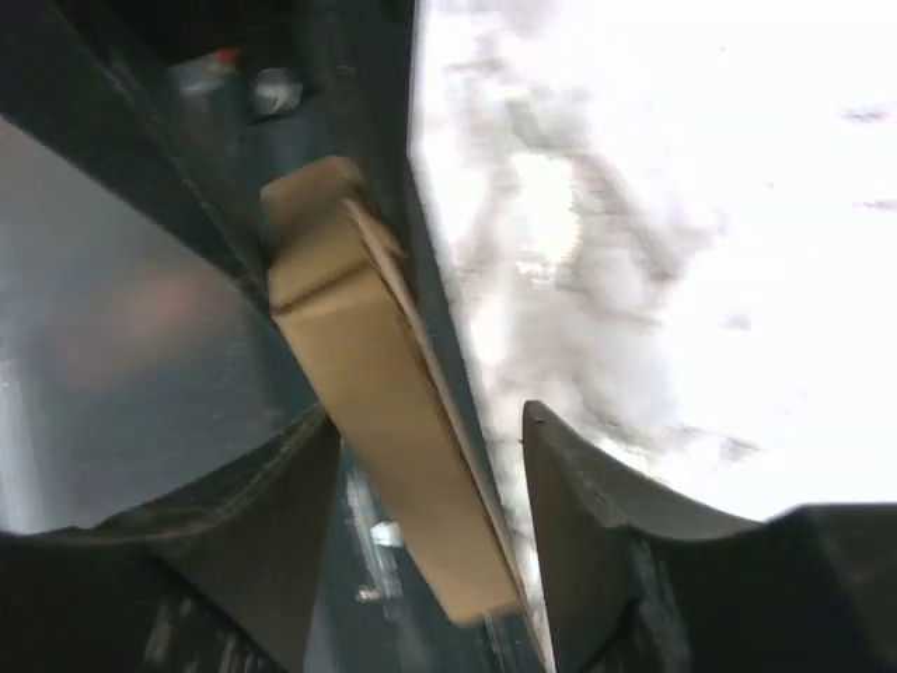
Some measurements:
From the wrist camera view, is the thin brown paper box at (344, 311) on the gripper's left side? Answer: Yes.
